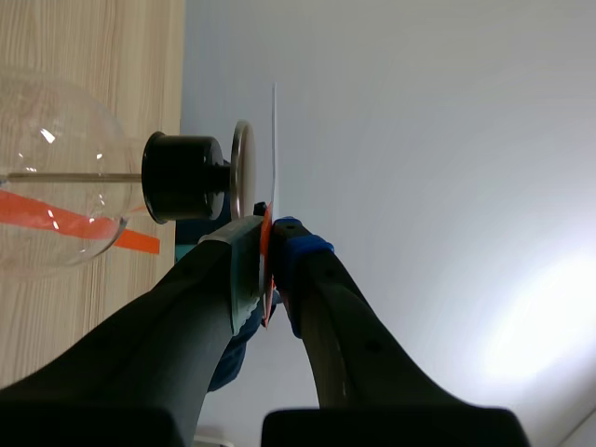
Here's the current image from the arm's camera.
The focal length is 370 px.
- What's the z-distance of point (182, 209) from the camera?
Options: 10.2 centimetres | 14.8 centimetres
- 14.8 centimetres
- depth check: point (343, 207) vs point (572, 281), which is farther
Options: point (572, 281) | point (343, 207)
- point (572, 281)
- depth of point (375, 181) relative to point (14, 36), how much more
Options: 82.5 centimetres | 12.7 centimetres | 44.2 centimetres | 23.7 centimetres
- 82.5 centimetres
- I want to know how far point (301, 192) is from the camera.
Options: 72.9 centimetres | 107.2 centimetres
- 107.2 centimetres
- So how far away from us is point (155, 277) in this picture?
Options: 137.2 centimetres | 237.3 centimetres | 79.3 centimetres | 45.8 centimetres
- 45.8 centimetres
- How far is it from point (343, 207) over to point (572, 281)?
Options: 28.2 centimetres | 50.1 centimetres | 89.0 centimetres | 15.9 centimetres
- 89.0 centimetres
